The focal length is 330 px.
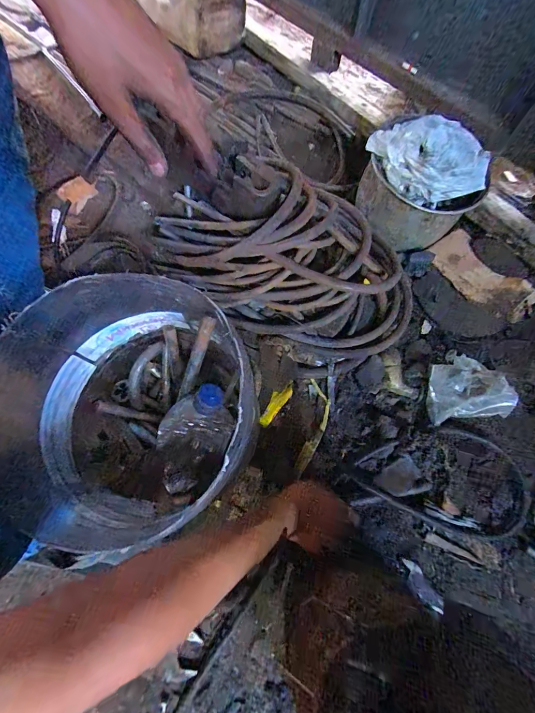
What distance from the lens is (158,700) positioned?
1.401 ft

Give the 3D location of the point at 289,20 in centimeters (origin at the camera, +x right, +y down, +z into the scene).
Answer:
(6.1, -93.1, 90.2)

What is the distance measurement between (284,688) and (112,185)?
93.0cm

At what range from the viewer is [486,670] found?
427 millimetres

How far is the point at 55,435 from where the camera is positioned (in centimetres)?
37.7

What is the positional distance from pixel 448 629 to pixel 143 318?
0.601 meters

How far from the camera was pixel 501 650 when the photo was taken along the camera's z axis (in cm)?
44.2

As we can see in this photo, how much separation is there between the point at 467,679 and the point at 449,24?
1.003 metres

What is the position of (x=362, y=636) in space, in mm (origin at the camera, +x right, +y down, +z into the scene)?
(129, 381, 443)

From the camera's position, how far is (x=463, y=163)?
58.9 cm

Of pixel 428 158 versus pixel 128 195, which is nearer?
pixel 428 158

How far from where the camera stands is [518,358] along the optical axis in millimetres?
619

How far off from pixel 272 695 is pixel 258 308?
560 millimetres

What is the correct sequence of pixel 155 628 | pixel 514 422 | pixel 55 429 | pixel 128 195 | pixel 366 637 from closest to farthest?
pixel 155 628, pixel 55 429, pixel 366 637, pixel 514 422, pixel 128 195

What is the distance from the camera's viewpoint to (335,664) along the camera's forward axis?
0.429m

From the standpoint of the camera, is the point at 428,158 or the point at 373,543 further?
the point at 428,158

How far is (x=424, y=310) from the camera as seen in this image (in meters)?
0.649

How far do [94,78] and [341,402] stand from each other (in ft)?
1.675

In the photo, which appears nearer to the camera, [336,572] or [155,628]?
[155,628]

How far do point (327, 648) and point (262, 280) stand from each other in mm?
539

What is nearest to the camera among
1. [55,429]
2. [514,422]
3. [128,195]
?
[55,429]

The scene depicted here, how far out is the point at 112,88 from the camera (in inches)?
9.12

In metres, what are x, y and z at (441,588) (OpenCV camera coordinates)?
(0.259, 0.344, 0.484)
